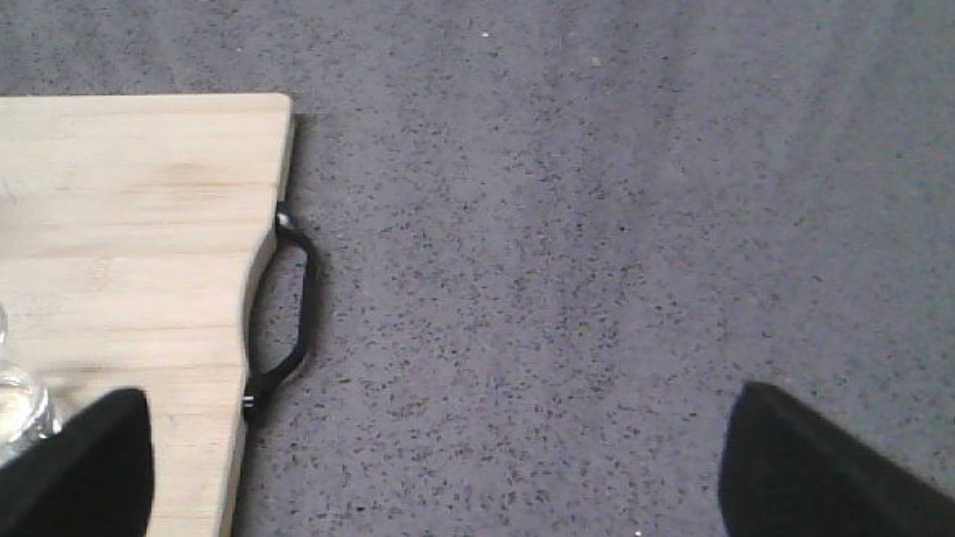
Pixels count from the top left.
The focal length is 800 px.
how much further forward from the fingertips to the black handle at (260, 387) Looking down the gripper's axis, the fingertips are behind the black handle at (260, 387) by 6.8 inches.
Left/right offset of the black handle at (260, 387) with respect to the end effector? Taken left-right from the claw, the black handle at (260, 387) is located 2.8 inches to the left.
